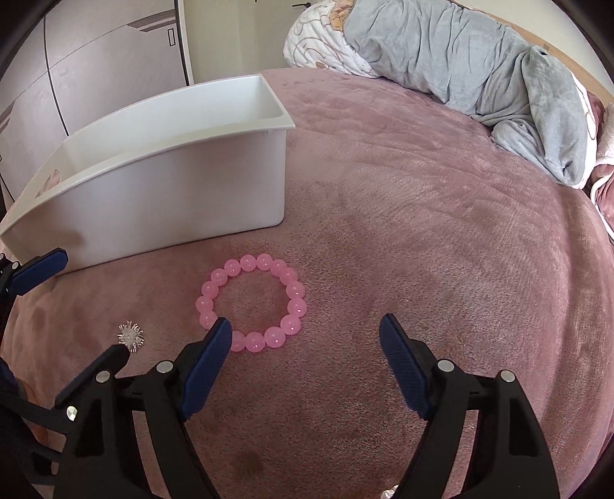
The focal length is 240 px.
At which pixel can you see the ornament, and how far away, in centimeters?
(130, 334), 11.7 centimeters

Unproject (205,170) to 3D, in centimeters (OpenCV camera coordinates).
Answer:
(-6.4, -5.3, 13.3)

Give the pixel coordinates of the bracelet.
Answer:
(251,305)

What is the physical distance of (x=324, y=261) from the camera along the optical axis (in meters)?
0.162

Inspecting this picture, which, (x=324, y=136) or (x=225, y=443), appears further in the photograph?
(x=324, y=136)

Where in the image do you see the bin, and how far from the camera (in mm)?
(161, 180), 125 mm

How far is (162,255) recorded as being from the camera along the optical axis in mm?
170

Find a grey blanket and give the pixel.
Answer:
(479, 65)

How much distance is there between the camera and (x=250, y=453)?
8.4 centimetres

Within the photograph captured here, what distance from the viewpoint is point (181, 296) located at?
14.6 cm

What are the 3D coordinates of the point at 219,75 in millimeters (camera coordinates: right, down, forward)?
(-857, -1765, 1693)

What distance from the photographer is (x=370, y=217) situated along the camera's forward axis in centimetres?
18.8

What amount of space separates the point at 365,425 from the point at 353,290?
0.083m

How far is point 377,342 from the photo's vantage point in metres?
0.122

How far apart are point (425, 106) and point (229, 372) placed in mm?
692

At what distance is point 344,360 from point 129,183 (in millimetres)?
170

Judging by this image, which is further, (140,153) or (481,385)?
(140,153)

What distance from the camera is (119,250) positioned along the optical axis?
0.159m

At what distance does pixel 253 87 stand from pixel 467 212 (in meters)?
0.270

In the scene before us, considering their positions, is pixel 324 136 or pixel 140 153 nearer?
pixel 140 153

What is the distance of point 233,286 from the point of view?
0.153 meters
